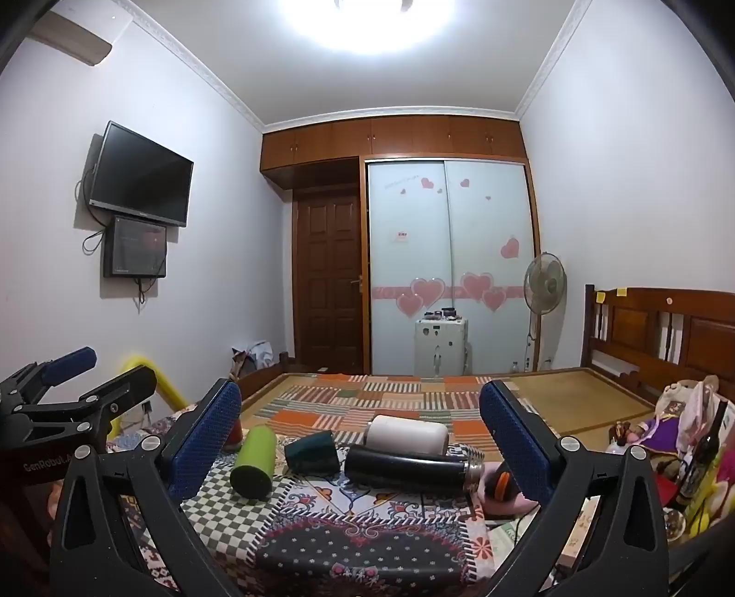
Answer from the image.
Estimate the camera's range to the surface at (x=293, y=260).
Options: 551.8in | 331.6in | 199.3in | 119.8in
119.8in
How far away from the viewer does the surface at (x=331, y=418) sit?
Options: 17.8in | 26.7in | 40.2in
40.2in
What depth does the camera see the surface at (x=263, y=313) at?
Options: 23.3in | 48.6in | 11.1in | 101.6in
101.6in
Check whether the distance from the camera to the surface at (x=323, y=457) is below 7in.
Options: Yes | No
No
